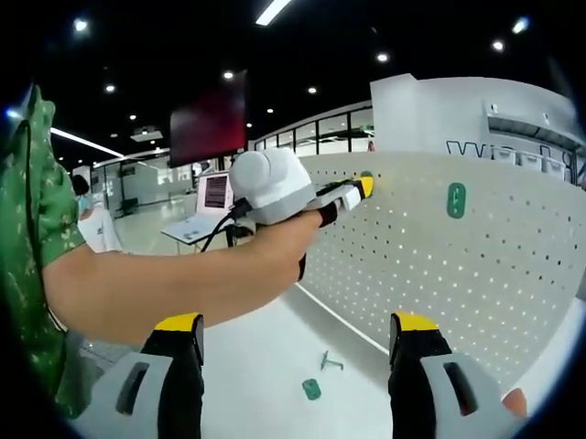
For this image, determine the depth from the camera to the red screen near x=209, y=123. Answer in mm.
686 mm
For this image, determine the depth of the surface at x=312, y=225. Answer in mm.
201 mm
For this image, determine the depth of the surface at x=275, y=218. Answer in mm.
185 mm
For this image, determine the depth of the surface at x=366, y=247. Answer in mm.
327 mm
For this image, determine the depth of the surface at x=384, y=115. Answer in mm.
2196 mm
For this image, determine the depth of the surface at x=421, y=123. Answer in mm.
1834 mm
